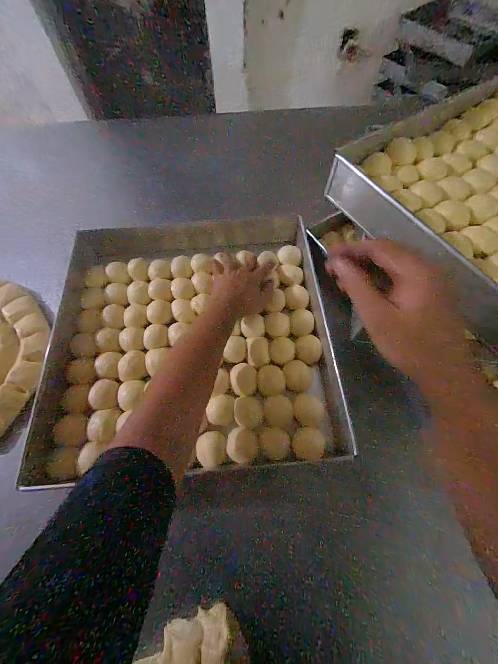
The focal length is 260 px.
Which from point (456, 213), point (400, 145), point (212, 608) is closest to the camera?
point (212, 608)

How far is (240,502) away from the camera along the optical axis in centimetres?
34.0

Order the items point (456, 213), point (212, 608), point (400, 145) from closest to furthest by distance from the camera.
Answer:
point (212, 608) < point (456, 213) < point (400, 145)

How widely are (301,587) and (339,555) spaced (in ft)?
0.19

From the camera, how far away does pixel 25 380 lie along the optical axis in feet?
1.34

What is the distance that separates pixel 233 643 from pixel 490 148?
0.74 metres

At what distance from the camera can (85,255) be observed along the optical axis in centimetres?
44.2

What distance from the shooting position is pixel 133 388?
0.39m

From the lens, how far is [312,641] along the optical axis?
269 mm

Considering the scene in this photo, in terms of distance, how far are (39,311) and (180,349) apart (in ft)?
0.90

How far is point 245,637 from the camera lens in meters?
0.28

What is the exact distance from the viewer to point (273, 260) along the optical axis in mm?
475

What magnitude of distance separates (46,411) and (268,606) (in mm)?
366

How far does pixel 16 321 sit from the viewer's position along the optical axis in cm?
44.5

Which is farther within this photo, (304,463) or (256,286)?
(256,286)

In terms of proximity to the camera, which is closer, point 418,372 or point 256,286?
point 418,372

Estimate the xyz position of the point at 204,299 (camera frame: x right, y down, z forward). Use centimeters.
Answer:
(-7.6, -5.5, 44.5)

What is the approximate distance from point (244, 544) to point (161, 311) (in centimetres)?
35.3

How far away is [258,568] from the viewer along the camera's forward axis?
31.0cm

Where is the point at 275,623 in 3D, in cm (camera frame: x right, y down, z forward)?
(3.0, 32.0, 28.4)

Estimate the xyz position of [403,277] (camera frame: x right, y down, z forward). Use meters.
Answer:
(0.187, -0.066, 0.314)

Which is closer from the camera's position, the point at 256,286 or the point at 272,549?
the point at 272,549

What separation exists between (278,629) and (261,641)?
0.82 inches
